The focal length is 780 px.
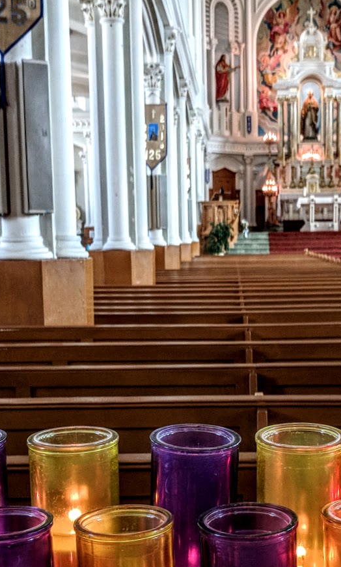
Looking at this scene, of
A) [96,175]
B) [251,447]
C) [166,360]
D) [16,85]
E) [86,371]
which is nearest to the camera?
[251,447]

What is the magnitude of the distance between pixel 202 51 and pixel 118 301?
18.8 meters

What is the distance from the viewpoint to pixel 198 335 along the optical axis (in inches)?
136

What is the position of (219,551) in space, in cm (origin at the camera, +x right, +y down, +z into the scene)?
(5, 25, 72)

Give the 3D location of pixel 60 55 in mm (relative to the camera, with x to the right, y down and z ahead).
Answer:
(-698, -1446, 5145)

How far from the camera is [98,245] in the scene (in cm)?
799

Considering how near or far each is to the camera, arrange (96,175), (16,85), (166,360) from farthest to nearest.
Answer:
1. (96,175)
2. (16,85)
3. (166,360)

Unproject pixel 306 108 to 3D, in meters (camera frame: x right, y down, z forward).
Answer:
(4.41, -5.64, 25.45)

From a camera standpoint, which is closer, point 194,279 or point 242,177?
point 194,279

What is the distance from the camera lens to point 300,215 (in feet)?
79.8

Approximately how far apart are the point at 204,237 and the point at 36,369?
17588mm

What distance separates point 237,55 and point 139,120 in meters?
18.9

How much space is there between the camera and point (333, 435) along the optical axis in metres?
0.99

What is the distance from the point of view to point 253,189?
1039 inches

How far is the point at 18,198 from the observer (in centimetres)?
444

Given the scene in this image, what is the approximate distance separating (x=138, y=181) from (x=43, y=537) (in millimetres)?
8195

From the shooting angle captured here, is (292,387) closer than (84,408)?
No

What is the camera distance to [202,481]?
0.95m

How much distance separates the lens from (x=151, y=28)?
1156 cm

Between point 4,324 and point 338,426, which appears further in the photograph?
point 4,324

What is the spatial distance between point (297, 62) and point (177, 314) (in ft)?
75.0

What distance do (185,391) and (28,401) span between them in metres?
0.72

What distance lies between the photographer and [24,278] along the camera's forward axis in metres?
4.46
